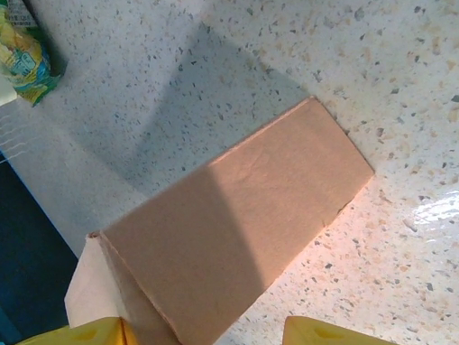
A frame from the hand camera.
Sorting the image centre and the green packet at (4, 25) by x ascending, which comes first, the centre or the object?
The object
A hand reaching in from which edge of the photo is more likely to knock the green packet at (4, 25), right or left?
Left
